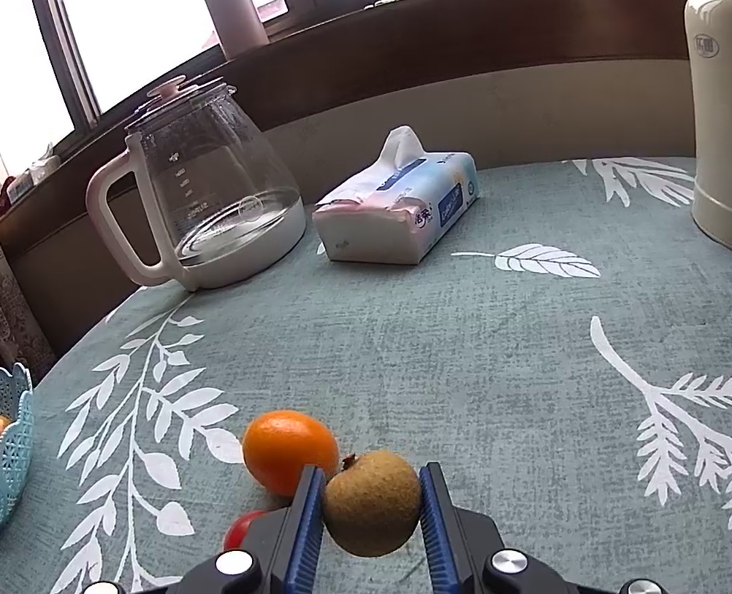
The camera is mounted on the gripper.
sensor-to-table at (520, 348) distance = 21.4 cm.
proximity winner the spot at pixel (145, 454) vs the spot at pixel (521, 249) = The spot at pixel (145, 454).
the spot at pixel (518, 497) vs the spot at pixel (544, 272) nearer = The spot at pixel (518, 497).
the spot at pixel (521, 533) z distance from camera = 13.5 cm.
3D dist the table at (520, 348) to the spot at pixel (145, 454) = 22.2 cm.
